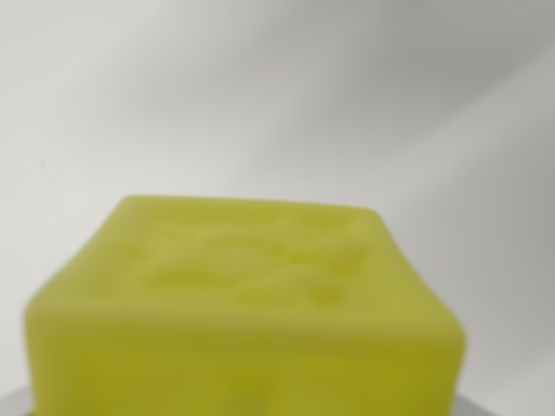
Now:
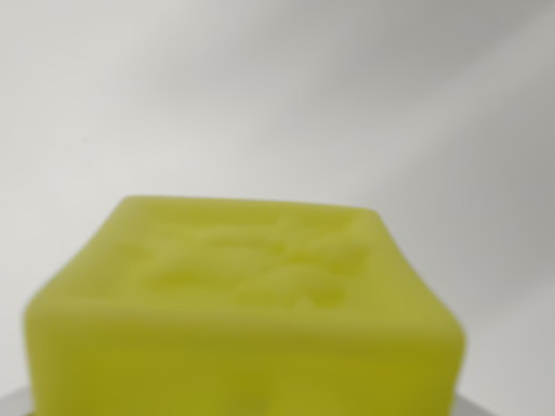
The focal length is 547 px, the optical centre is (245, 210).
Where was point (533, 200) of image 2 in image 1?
out of view
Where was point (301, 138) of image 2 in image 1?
[312, 161]
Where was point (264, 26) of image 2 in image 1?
[266, 22]
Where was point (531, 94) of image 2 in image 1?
out of view
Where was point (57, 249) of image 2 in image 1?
[12, 297]
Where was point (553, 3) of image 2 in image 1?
out of view
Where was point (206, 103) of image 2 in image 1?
[193, 118]
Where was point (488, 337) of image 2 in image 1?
[538, 399]
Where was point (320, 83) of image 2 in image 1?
[337, 94]
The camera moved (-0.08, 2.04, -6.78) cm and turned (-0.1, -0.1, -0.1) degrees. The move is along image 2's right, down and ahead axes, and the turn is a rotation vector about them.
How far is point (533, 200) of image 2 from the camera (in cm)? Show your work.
Match in image 1: out of view, so can't triangulate
Depth ≈ 35.6 cm
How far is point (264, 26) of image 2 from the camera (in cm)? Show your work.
Match in image 1: (266, 22)
Lens distortion: small
With the camera's turn undone = (266, 22) rotated by (0.1, 0.1, 0.1) degrees = (267, 21)
Disparity in y = 21 − 26 = -5 px, too small to triangulate
Depth ≈ 32.4 cm
